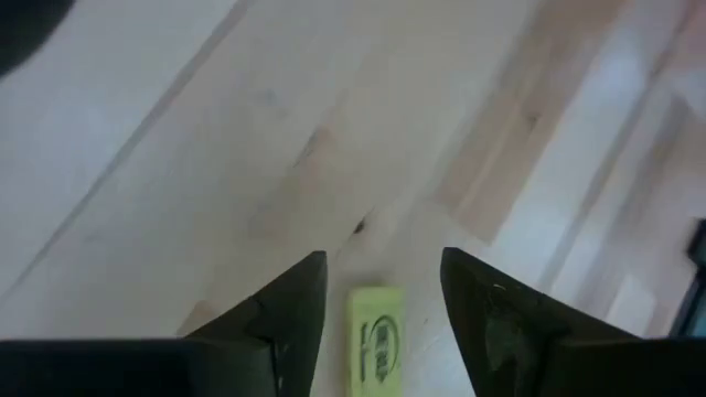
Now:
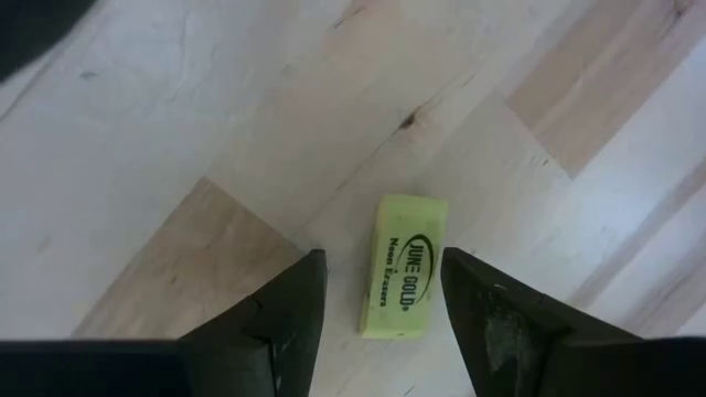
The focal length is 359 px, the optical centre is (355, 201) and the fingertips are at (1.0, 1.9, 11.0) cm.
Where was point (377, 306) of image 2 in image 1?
[359, 382]
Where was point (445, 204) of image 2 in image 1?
[399, 288]
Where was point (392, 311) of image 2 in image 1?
[371, 384]
